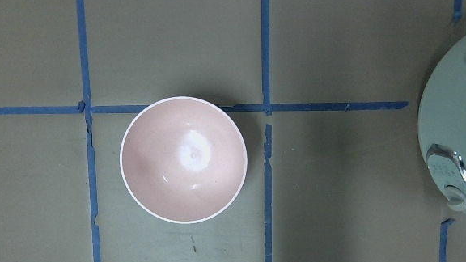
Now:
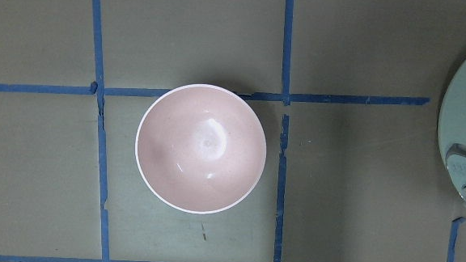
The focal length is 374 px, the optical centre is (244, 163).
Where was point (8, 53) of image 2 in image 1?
[0, 78]
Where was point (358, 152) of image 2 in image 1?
[342, 158]
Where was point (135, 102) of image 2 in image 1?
[122, 118]
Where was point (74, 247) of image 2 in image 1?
out of view
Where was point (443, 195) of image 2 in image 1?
[430, 197]
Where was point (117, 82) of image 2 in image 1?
[104, 100]
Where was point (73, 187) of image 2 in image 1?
[64, 204]
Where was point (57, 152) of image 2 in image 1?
[47, 171]
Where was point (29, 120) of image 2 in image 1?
[21, 140]
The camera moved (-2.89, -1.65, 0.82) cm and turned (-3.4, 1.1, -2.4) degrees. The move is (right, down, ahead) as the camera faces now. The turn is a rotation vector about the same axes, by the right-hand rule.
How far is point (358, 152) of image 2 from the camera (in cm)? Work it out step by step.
Same point in image 1: (342, 158)
Lens distortion: small
With the camera's turn undone = (342, 158) rotated by (3.4, -1.1, 2.4) degrees = (335, 140)
Parallax in x = 335 - 358 = -23 px
Pixels from centre = 335 - 244 = 91 px
Depth = (focal length · move right - pixels from centre · move ahead) / parallax = (374 · (-2.89) - 91 · 0.82) / (-23) = (-1080.86 - 74.62) / (-23) = -1155.48 / (-23) = 50.2 cm
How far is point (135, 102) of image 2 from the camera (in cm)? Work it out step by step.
Same point in image 1: (122, 118)
Lens distortion: small
With the camera's turn undone = (122, 118) rotated by (3.4, -1.1, 2.4) degrees = (115, 90)
Parallax in x = 115 - 135 = -20 px
Pixels from centre = 115 - 244 = -129 px
Depth = (focal length · move right - pixels from centre · move ahead) / parallax = (374 · (-2.89) - (-129) · 0.82) / (-20) = (-1080.86 - (-105.78)) / (-20) = -975.08 / (-20) = 48.8 cm
